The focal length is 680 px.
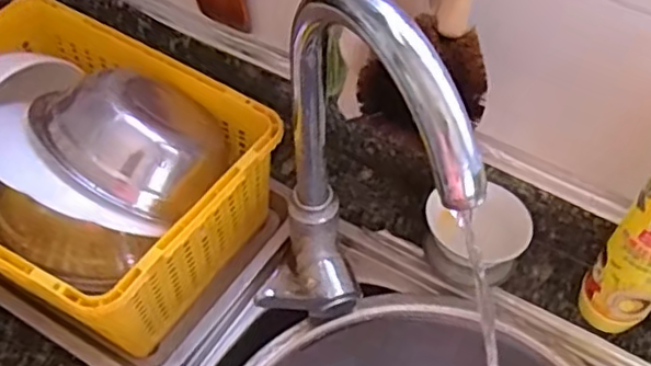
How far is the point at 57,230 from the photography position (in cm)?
53.8

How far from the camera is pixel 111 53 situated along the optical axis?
63.5cm

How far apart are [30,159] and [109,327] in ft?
0.429

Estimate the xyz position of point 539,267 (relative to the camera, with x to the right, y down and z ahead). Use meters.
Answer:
(0.199, 0.079, 0.608)

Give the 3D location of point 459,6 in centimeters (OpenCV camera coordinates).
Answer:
(8.7, -11.2, 44.0)

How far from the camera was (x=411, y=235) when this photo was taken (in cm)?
63.1

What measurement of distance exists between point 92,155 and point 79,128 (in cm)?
2.2

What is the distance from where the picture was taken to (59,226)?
0.537m

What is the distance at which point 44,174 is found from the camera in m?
0.491

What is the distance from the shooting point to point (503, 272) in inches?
23.49

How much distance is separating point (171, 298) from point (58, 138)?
14.5 centimetres

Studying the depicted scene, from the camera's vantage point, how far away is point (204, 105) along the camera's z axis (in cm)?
59.9

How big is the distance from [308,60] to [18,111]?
0.243 metres

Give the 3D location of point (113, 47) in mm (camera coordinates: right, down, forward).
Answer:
(-186, -117, 631)

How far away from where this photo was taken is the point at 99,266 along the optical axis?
1.799 feet

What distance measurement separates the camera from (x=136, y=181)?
526 mm
